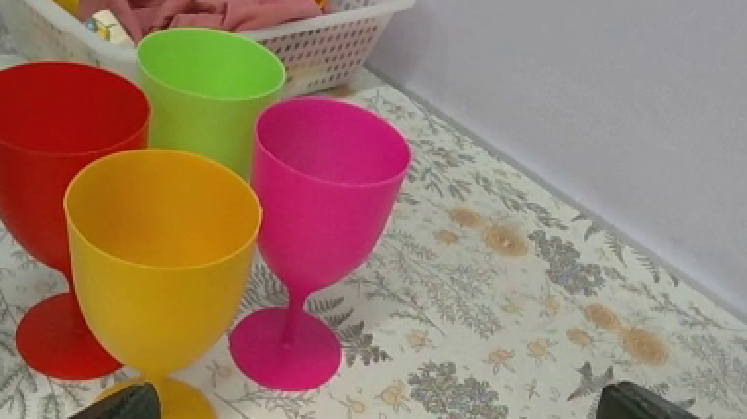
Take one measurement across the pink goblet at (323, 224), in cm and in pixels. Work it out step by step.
Real span ≈ 18.3 cm
Opposite edges: (304, 388), (338, 101)
Span in pixels = √((338 − 304)² + (388 − 101)²) = 289 px
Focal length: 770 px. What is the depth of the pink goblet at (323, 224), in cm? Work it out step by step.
Depth = focal length × real span / span in pixels = 770 × 18.3 / 289 = 48.8 cm
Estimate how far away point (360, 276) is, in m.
0.591
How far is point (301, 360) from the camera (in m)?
0.511
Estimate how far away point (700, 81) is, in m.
0.647
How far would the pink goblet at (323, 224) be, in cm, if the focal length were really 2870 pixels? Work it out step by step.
Depth = focal length × real span / span in pixels = 2870 × 18.3 / 289 = 181.7 cm
